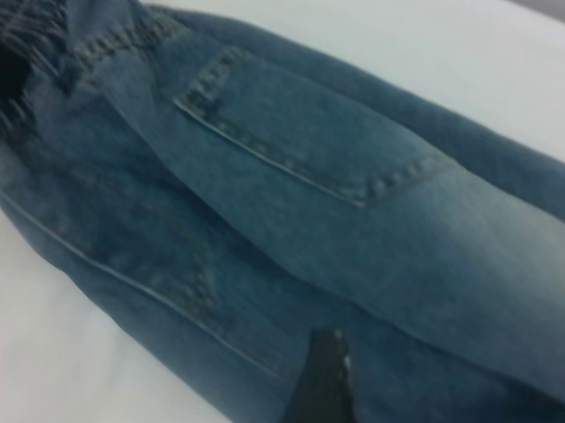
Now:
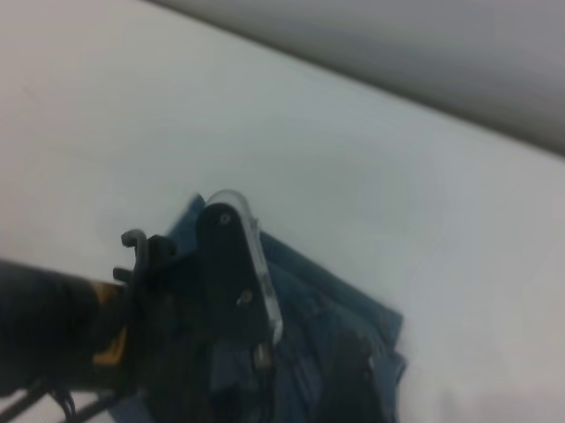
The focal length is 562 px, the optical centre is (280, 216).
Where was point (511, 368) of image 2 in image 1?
out of view
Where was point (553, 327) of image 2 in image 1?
out of view
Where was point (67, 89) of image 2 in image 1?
out of view
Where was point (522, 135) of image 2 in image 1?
out of view
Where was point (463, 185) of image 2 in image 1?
out of view
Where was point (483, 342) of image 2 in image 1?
out of view
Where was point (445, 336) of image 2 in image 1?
out of view
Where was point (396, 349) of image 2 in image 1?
on the gripper
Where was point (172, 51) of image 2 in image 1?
out of view
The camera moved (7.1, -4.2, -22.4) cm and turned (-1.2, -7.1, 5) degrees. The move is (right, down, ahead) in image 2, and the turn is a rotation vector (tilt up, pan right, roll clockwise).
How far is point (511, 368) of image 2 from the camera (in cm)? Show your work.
Same point in image 1: out of view, so can't triangulate
Estimated depth ≈ 44.5 cm
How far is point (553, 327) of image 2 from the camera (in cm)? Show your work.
Same point in image 1: out of view, so can't triangulate
Estimated depth ≈ 44.9 cm
